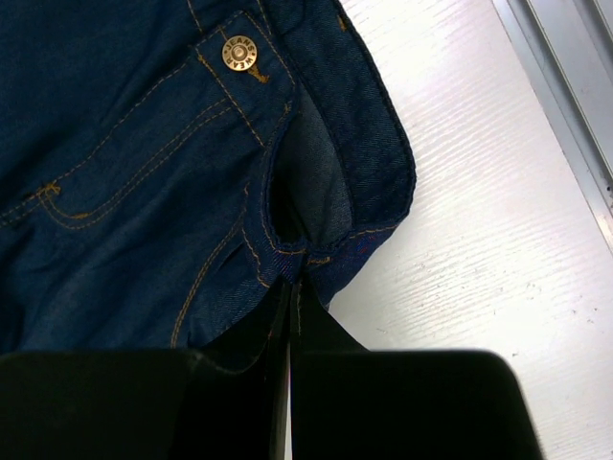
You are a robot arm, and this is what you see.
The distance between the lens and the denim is 0.252 metres.
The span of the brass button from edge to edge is 0.022 metres.
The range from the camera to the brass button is 0.230 metres.
